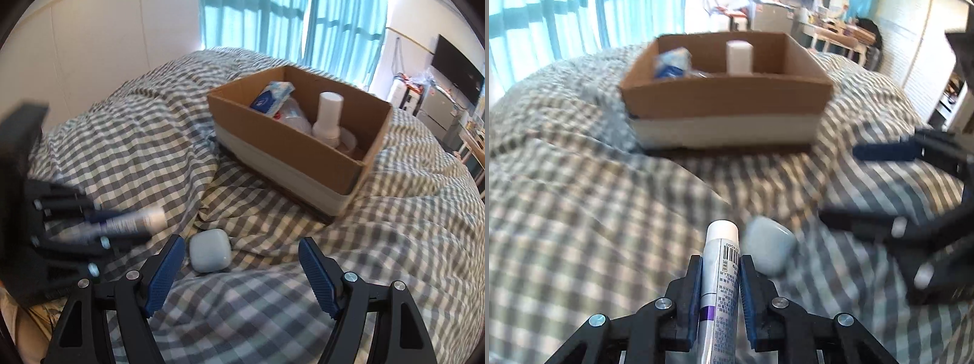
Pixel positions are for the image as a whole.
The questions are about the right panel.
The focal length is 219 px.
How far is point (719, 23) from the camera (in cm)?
137.0
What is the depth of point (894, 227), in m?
0.072
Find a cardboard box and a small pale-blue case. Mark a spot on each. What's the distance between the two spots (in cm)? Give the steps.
Cardboard box: at (728, 101), depth ≈ 20.7 cm
Small pale-blue case: at (770, 246), depth ≈ 19.8 cm
Gap in the image plane ≈ 15.1 cm
Depth gap = 20.7 − 19.8 = 0.9 cm
Straight-line distance = √(gap in the image plane² + depth gap²) = √(15.1² + 0.9²) = 15.1 cm
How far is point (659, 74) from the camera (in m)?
0.257
